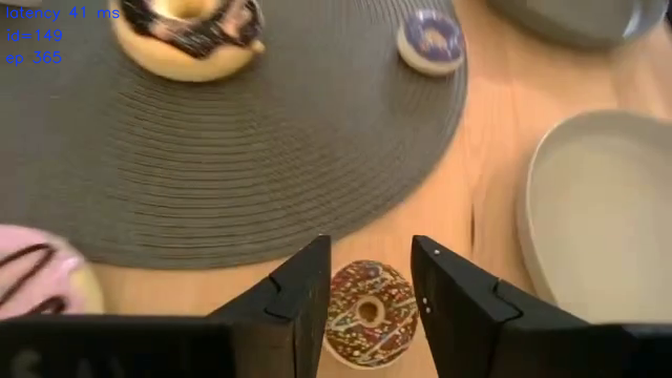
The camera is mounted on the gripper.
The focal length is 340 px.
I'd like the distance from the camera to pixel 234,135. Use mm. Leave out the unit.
205
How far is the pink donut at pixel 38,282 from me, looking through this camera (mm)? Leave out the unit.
133
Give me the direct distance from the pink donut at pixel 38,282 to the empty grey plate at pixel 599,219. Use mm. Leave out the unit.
309
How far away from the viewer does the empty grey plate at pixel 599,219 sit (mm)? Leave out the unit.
227
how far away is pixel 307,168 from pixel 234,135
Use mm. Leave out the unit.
48
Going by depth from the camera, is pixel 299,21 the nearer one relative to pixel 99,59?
No.
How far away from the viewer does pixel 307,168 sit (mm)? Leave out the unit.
205
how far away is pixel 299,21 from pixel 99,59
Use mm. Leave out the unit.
135
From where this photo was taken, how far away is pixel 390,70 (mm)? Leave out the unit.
251
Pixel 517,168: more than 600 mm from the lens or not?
No.
